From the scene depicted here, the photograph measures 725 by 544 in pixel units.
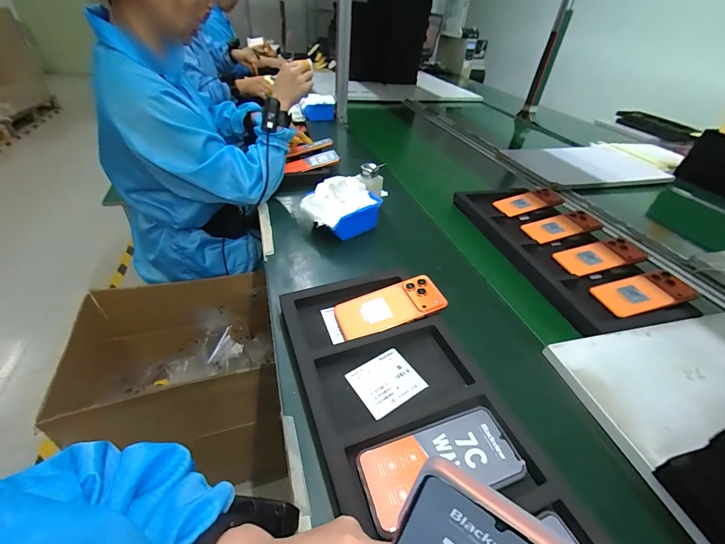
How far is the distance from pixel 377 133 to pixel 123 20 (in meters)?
1.189

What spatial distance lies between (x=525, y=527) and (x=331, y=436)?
0.803 feet

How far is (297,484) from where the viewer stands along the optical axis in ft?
1.133

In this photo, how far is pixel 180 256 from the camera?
0.888 metres

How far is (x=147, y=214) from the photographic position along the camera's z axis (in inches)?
32.77

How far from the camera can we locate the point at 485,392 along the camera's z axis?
405mm

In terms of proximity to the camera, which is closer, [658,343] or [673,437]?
[673,437]

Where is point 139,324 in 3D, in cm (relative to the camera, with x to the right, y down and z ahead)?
(-64.0, 15.1, 95.1)

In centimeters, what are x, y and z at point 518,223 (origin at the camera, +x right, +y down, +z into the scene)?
(37.5, -11.5, 79.6)

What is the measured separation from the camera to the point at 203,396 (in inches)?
27.93

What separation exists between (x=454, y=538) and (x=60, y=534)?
19.5cm

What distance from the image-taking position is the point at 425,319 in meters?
0.492

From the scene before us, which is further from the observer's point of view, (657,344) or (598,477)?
(657,344)

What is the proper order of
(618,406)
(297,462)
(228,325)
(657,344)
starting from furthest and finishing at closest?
1. (228,325)
2. (657,344)
3. (618,406)
4. (297,462)

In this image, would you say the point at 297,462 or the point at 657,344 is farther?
the point at 657,344

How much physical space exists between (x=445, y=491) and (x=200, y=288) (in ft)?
2.993

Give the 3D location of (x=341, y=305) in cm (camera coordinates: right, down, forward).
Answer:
(-3.4, 5.3, 52.4)

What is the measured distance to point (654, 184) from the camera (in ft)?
3.474

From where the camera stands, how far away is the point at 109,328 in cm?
93.2

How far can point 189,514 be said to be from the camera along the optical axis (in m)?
0.242

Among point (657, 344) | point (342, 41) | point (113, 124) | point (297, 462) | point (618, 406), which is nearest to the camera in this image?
point (297, 462)

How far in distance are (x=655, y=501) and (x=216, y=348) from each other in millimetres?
1028

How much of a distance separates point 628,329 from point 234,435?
32.22 inches
